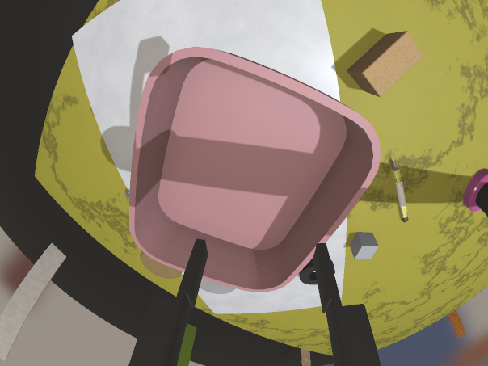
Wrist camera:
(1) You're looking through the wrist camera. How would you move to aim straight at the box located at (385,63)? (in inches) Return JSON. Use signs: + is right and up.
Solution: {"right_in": 4.7, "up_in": 4.6}
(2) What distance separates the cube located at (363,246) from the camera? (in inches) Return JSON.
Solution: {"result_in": 12.0}
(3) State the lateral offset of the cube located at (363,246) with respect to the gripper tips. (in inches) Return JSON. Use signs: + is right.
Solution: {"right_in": 6.3}
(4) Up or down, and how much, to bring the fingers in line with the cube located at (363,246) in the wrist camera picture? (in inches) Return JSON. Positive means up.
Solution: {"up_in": -5.6}
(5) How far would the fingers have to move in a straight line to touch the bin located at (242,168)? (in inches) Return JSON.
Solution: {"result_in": 6.4}
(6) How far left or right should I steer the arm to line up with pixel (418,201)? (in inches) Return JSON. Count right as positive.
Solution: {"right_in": 10.4}
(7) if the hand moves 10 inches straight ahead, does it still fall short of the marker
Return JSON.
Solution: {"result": false}
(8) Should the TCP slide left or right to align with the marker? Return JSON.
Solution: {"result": "right"}
